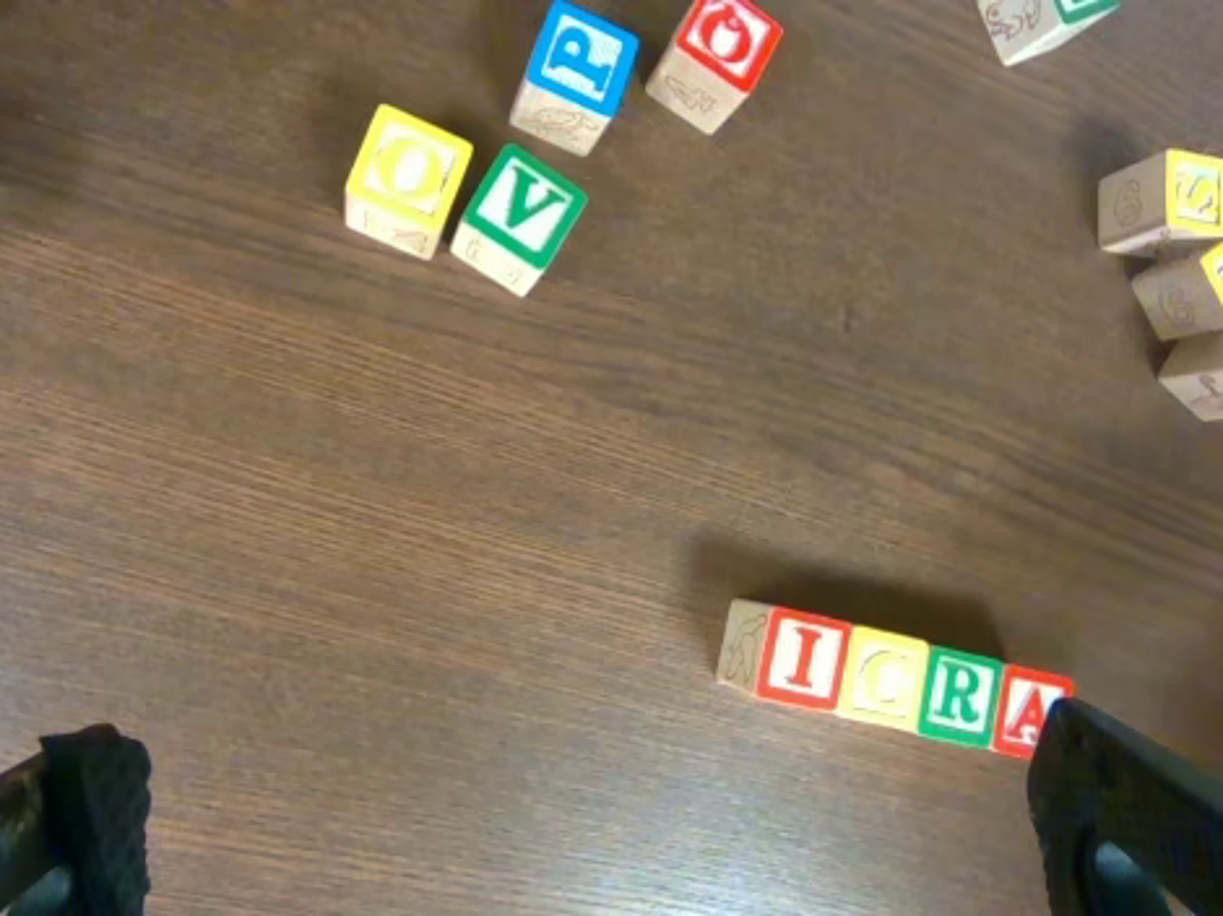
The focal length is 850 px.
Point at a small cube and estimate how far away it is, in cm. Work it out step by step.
Pixel: (1167, 199)
Edge pixels: (1164, 152), (1164, 243)
Span in pixels = 243 - 152 = 91 px
Actual span: about 3.5 cm
Distance from the camera = focal length * actual span / span in pixels = 850 * 3.5 / 91 = 32.7 cm
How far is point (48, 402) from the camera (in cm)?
25.0
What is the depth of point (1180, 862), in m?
0.067
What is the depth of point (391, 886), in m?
0.265
